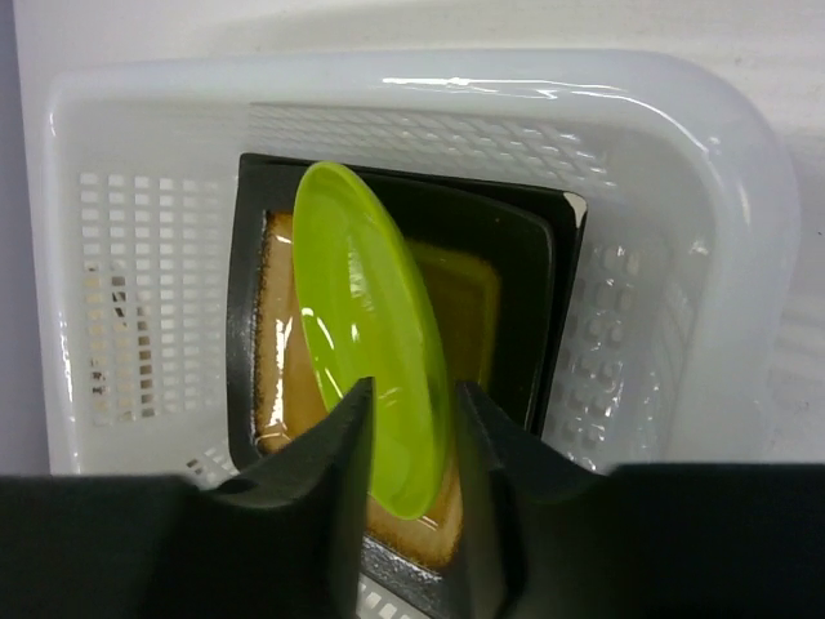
* **end effector lateral offset to the plastic bin at [721, 169]:** Right by 6 cm
* **the lime green plate at [368, 334] depth along approach from the fingertips:** 4 cm
* **the lime green plate at [368, 334] side relative to gripper (left/right):** Left
